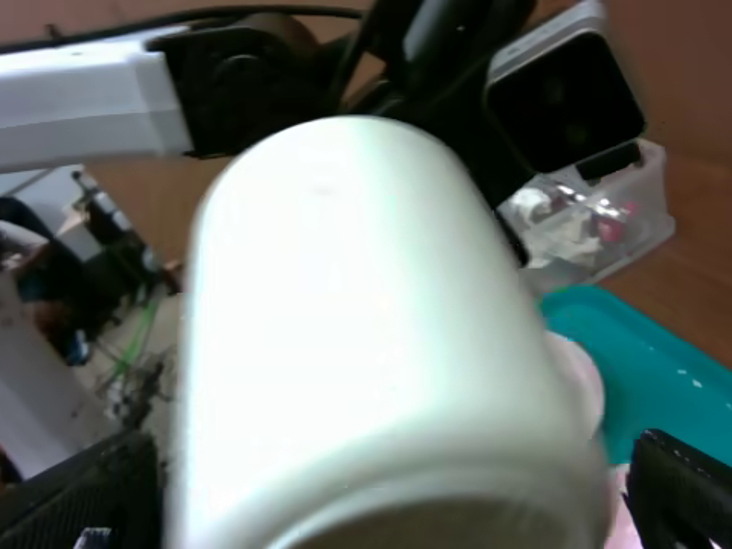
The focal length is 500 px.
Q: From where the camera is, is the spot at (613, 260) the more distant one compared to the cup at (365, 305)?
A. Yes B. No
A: A
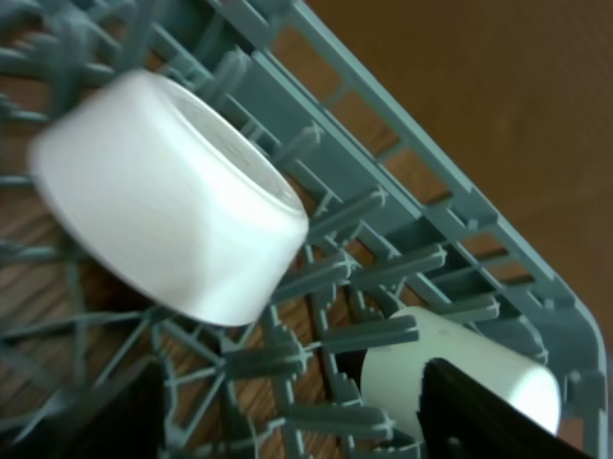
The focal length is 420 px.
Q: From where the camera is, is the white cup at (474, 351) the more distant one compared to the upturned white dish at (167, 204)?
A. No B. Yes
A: B
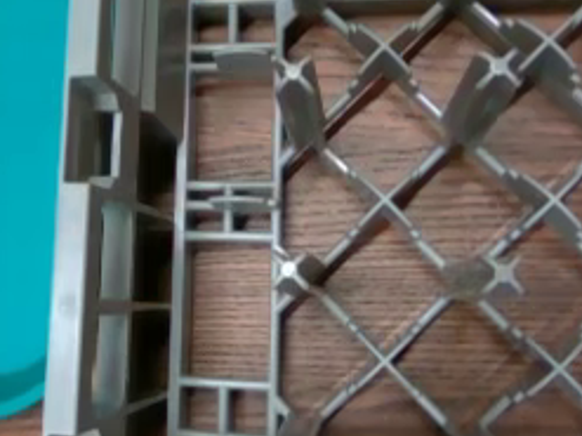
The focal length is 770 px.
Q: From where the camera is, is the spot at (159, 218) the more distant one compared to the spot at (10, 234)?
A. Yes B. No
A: B
